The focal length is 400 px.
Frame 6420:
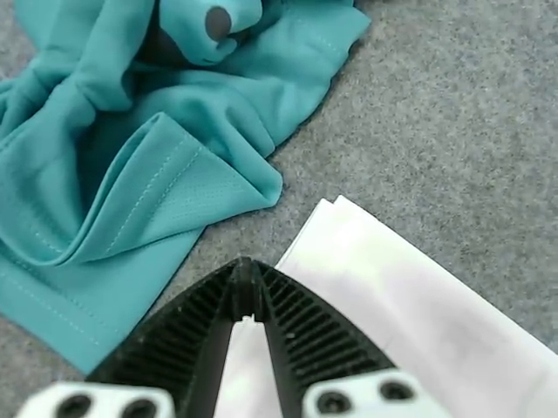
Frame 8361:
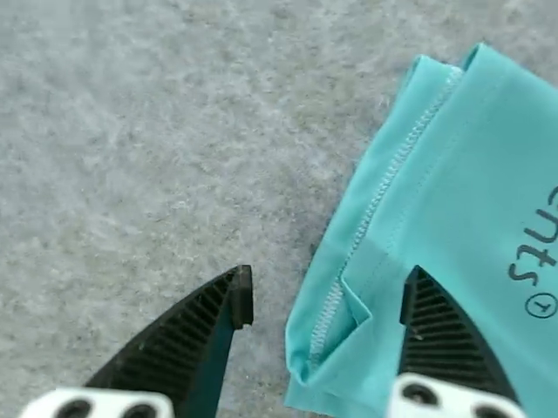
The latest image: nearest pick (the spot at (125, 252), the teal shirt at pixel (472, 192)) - The teal shirt at pixel (472, 192)
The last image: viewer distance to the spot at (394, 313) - 136 millimeters
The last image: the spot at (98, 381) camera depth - 78 millimeters
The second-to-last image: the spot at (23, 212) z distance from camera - 132 millimeters
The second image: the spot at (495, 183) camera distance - 140 millimeters
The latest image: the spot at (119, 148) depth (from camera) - 151 millimeters
